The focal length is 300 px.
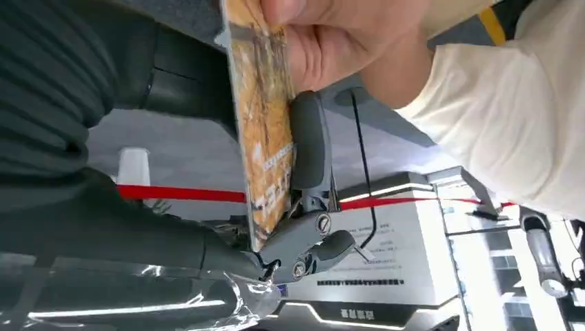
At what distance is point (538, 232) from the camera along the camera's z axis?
138.7 cm

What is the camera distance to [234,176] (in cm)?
390.7

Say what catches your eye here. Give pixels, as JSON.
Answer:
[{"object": "thin yellow-orange printed card", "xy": [265, 132]}]
